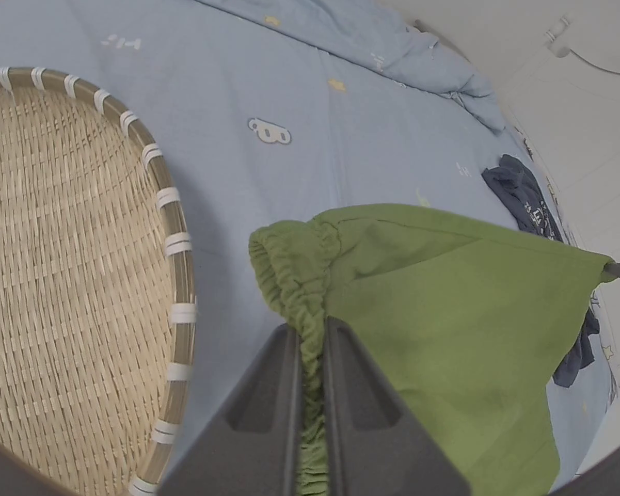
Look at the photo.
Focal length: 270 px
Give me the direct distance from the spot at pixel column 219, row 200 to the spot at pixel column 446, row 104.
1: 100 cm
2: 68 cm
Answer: 2
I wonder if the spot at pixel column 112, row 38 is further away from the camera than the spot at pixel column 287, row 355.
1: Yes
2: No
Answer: 1
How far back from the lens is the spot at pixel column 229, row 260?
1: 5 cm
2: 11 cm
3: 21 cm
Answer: 3
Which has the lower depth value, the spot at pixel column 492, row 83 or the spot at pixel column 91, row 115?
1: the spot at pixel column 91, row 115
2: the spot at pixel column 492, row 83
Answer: 1
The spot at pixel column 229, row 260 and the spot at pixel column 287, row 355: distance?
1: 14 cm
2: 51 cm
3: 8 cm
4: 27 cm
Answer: 1
